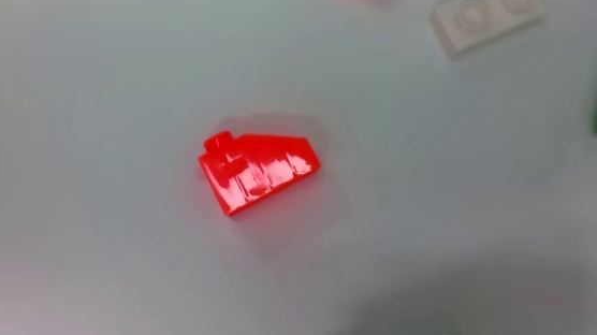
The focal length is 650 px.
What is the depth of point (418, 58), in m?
0.21
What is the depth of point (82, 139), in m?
0.20
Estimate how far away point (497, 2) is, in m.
0.20
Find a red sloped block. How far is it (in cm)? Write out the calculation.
Location: (258, 170)
Edges: (209, 182), (298, 137)
Size in the image = √((298 - 209)² + (182 - 137)²) = 100 px
Physical size ≈ 3.0 cm
Distance from the camera = focal length · physical size / size in the image = 650 · 3.0 / 100 = 19.5 cm
